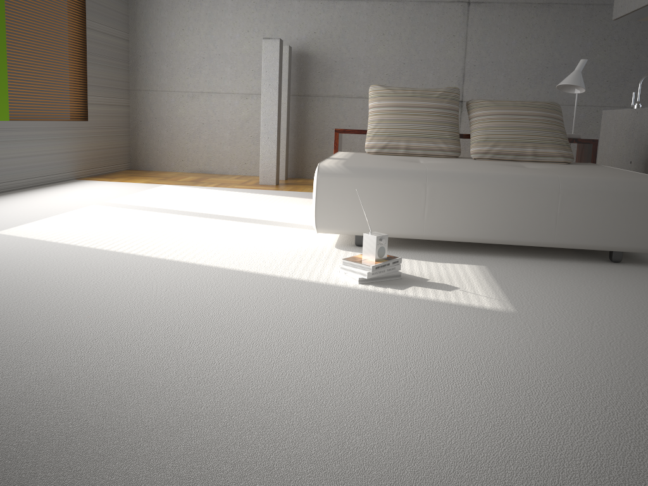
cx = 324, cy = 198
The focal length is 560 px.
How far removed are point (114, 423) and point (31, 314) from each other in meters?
0.95

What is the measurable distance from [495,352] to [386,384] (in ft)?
1.62

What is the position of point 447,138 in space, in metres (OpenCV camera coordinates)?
(1.01, -0.49, 4.59)

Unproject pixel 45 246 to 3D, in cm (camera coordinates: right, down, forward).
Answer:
(-161, 28, 325)

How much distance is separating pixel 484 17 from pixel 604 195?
4350 mm

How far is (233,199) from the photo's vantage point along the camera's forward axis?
17.7 feet

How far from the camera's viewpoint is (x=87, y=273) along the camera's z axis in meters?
2.75

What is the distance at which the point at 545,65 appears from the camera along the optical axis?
6968mm

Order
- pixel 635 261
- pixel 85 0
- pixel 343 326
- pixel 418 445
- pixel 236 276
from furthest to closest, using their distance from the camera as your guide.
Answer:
pixel 85 0 → pixel 635 261 → pixel 236 276 → pixel 343 326 → pixel 418 445

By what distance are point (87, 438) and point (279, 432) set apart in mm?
468

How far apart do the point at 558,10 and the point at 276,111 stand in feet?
12.1

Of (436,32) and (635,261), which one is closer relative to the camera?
(635,261)

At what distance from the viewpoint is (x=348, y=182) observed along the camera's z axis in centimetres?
343

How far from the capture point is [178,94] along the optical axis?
7.55 meters

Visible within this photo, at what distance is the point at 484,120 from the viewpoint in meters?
4.62

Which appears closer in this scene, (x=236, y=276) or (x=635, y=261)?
(x=236, y=276)

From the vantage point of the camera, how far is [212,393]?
1.61 metres

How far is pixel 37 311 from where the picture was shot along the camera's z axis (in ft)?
7.22

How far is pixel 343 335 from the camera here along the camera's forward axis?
208cm

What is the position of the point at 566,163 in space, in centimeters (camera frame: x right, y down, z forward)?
(190, -27, 438)

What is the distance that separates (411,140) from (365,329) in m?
2.69

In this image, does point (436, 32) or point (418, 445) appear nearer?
point (418, 445)

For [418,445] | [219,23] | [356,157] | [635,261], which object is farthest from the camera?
[219,23]
